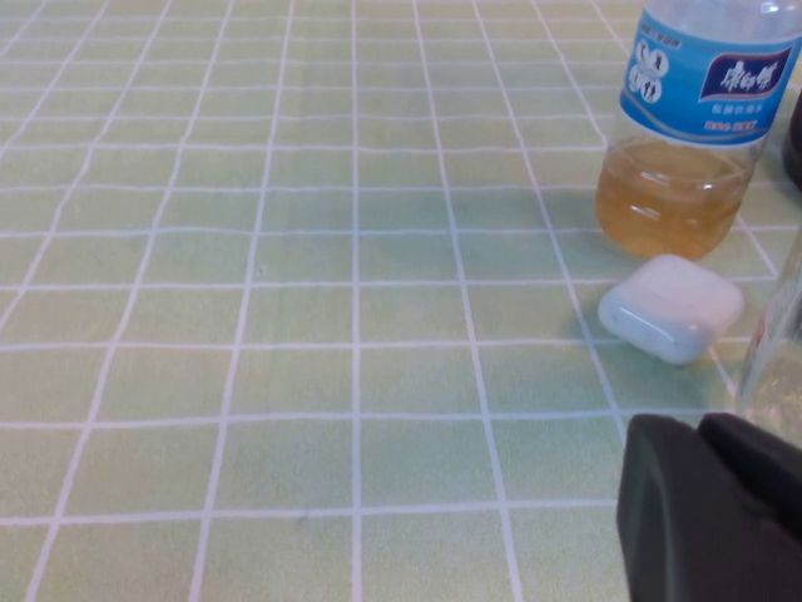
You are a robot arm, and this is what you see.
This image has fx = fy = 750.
[request] Give an estimate of the distance between the amber bottle at 683,139 and the white earbud case at 673,309. Reply in plain English.
[reply] In the real scene, the amber bottle at 683,139 and the white earbud case at 673,309 are separated by 71 mm, point to point.
[request] The white earbud case at 673,309 width? Reply in plain English.
[reply] For the white earbud case at 673,309, the width is 43 mm.
